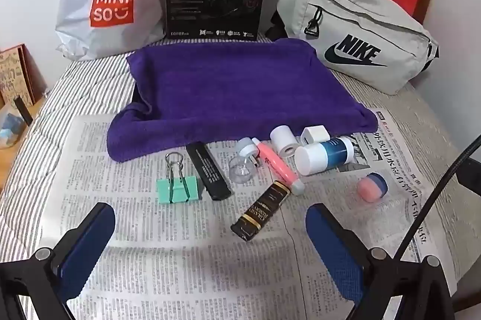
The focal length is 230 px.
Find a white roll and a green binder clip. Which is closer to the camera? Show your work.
White roll: pixel (285, 144), depth ≈ 26.3 cm
Green binder clip: pixel (173, 190), depth ≈ 23.1 cm
Compare the depths: 23.1 < 26.3
Closer to the camera: green binder clip
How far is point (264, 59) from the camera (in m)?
0.42
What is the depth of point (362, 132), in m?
0.31
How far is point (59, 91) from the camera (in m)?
0.36
